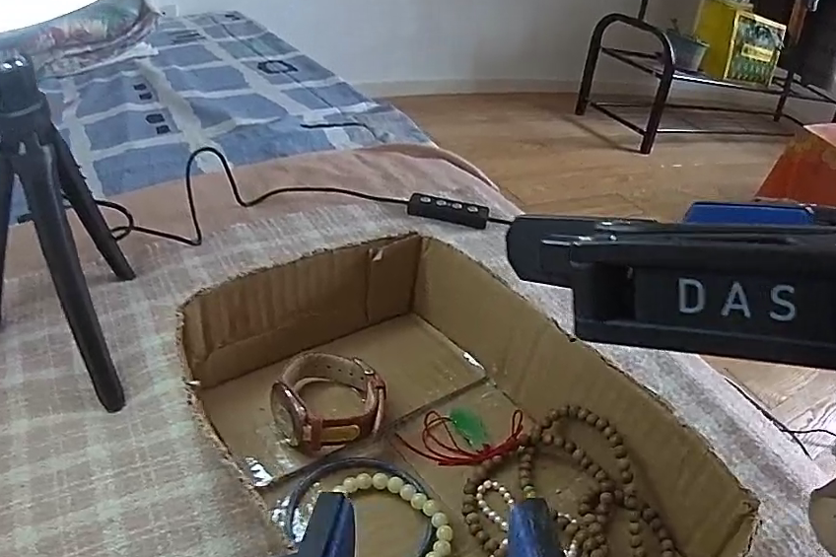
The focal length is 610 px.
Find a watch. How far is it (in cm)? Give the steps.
Pixel: (313, 433)
Endpoints: (271, 403), (384, 403)
Apparent size = 384 - 271 = 113 px
True size ≈ 5.7 cm
Depth = focal length · true size / apparent size = 610 · 5.7 / 113 = 30.8 cm
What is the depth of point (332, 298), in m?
0.356
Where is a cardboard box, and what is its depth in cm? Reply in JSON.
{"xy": [450, 339], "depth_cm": 38.0}
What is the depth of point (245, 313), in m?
0.322
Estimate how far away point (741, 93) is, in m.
2.313
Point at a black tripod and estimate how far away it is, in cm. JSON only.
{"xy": [33, 153], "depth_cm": 26.2}
